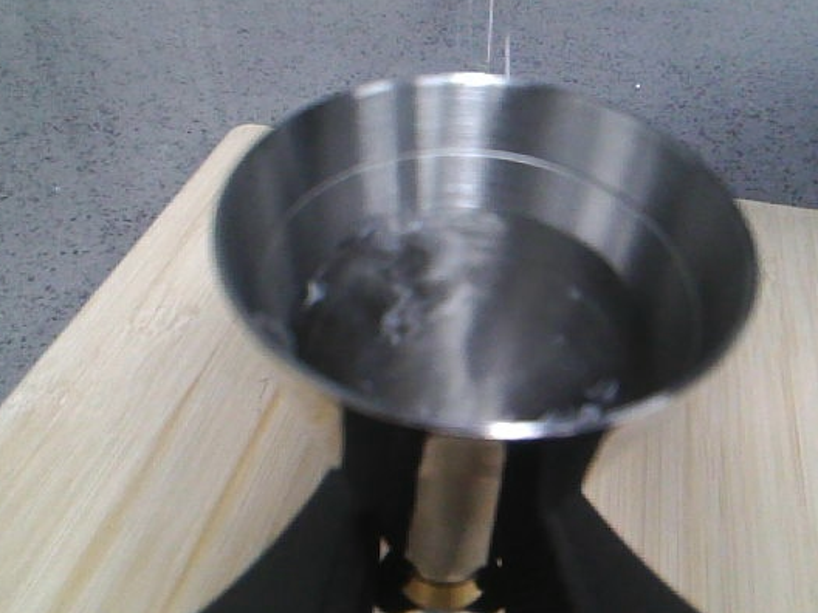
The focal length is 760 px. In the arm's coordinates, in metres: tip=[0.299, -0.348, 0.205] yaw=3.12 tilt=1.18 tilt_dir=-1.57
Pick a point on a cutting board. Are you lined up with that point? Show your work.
Cutting board: at (154, 454)
Going straight down, the gripper lands at: (446, 493)
Error right in the image ≈ -0.077 m
Error up in the image ≈ 0.053 m
Image right, in the arm's axes = (cos(yaw), sin(yaw)) = (cos(3.12), sin(3.12)) = (-1.000, 0.022)
Image up, in the arm's axes = (-sin(yaw), cos(yaw)) = (-0.022, -1.000)
Move = error right × image right + error up × image up = -0.077 × (-1.000, 0.022) + 0.053 × (-0.022, -1.000) = (0.076, -0.055) m
Target = tip + move = (0.299, -0.348) + (0.076, -0.055) = (0.375, -0.403) m
Length of the move = √(0.076² + (-0.055)²) = 0.094 m
Lined up (within 0.02 m)? 0.094 ≥ 0.02, so no
